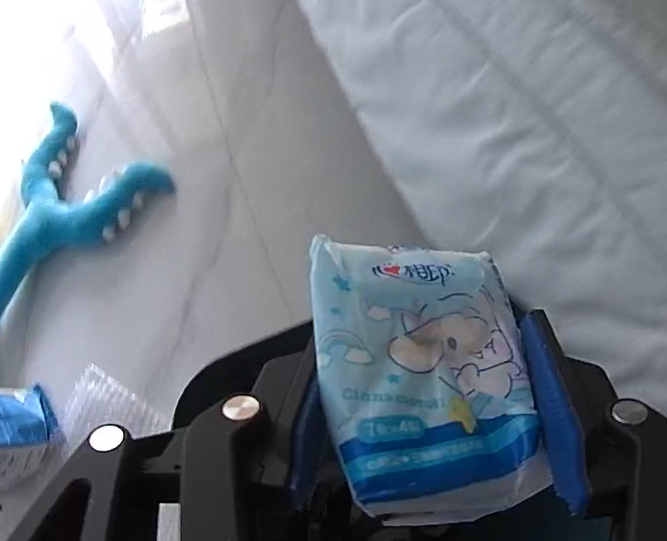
- Let me know the depth of the spot at pixel (555, 50).
[a] 1.4 inches
[b] 3.2 inches
[c] 0.7 inches
[d] 6.9 inches
- d
- How far does the spot at pixel (216, 246) sit from the spot at pixel (555, 50)?
[a] 34.7 inches
[b] 18.9 inches
- b
- Depth order question: does the spot at pixel (196, 382) come after the spot at pixel (124, 182) going away from the camera?
[a] No
[b] Yes
- a
- Length of the straight line joining the spot at pixel (196, 382) and the spot at pixel (199, 136)?
[a] 18.9 inches
[b] 27.1 inches
- a
- How far are the spot at pixel (104, 11) and the spot at pixel (124, 182) from each other?
[a] 28.8 inches
[b] 18.2 inches
[c] 45.7 inches
[d] 11.5 inches
- b
- camera to the spot at pixel (568, 389) longer than camera to the spot at pixel (216, 246)?
[a] No
[b] Yes
- a
- If you measured from the camera, how much farther would the spot at pixel (104, 11) be than the spot at pixel (199, 136)?
[a] 8.0 inches
[b] 2.7 inches
[c] 4.6 inches
- c
